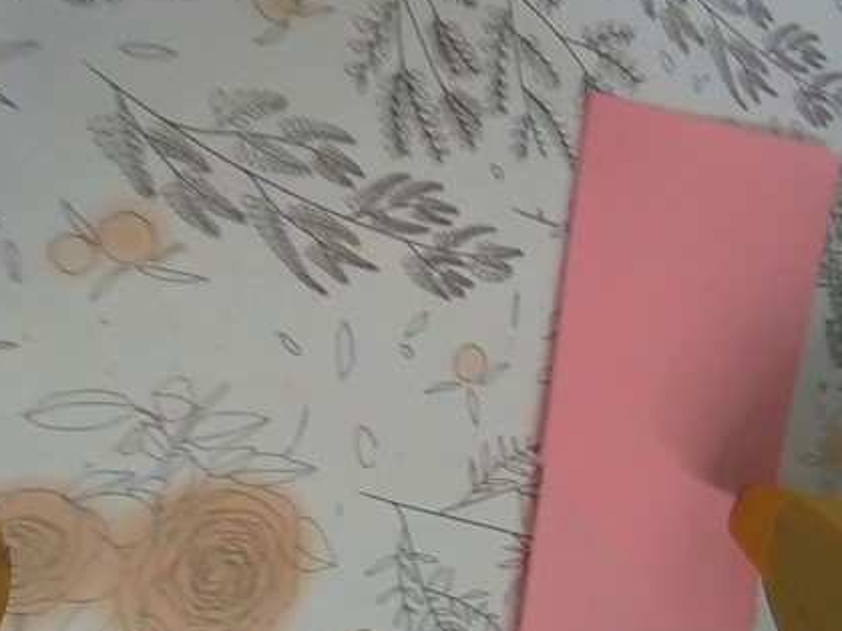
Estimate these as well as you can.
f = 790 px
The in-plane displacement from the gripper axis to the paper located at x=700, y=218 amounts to 94 millimetres to the right and 21 millimetres down.
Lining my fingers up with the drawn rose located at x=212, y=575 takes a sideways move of 37 millimetres to the left.
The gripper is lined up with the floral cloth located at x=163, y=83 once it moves 45 millimetres to the left and 31 millimetres up.
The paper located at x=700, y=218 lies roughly 173 millimetres from the fingertips.
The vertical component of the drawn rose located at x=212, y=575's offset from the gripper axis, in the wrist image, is 71 millimetres down.
